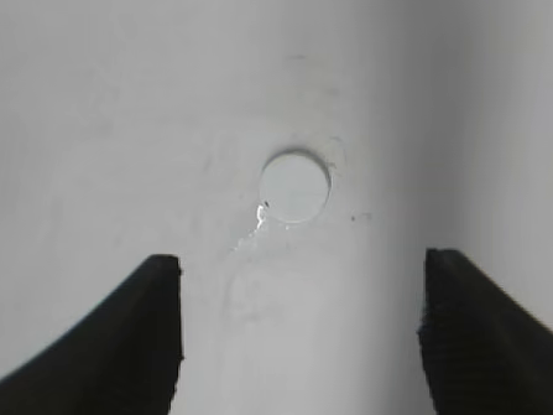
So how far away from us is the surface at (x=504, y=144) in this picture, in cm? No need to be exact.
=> 32 centimetres
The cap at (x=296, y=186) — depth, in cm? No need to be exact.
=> 33 centimetres
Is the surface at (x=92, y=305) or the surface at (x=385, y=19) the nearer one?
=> the surface at (x=385, y=19)
